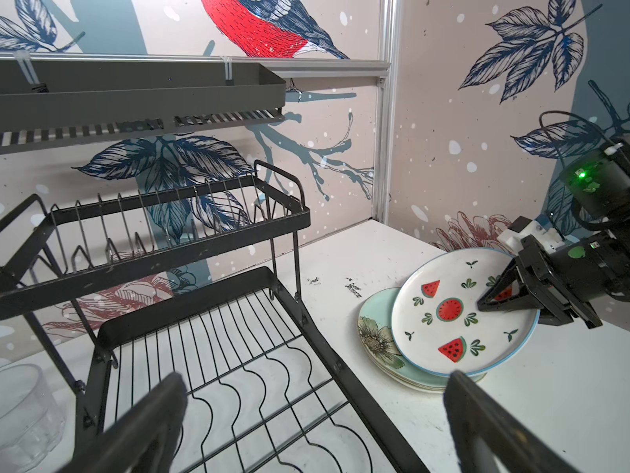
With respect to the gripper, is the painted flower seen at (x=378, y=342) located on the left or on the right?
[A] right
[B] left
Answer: A
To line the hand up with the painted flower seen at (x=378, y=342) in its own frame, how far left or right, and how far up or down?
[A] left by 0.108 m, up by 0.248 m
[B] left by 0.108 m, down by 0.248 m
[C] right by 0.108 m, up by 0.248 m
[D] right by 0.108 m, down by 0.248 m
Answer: D
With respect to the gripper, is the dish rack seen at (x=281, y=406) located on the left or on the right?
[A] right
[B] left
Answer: B
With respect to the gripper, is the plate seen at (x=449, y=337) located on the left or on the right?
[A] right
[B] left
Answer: A
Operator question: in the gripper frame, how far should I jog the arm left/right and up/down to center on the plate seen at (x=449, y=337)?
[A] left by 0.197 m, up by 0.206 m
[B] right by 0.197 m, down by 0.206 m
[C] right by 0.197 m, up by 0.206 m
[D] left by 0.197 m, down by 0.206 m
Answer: B
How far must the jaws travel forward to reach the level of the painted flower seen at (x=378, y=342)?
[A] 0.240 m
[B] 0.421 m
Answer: A
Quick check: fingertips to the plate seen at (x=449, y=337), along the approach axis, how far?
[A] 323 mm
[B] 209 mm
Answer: B
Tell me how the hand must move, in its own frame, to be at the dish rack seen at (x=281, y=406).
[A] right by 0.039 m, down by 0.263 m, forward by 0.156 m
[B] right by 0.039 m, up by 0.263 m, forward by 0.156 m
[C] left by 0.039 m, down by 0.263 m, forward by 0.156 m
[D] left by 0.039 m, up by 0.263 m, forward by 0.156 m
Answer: C
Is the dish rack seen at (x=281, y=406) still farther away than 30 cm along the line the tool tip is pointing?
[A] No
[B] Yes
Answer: A
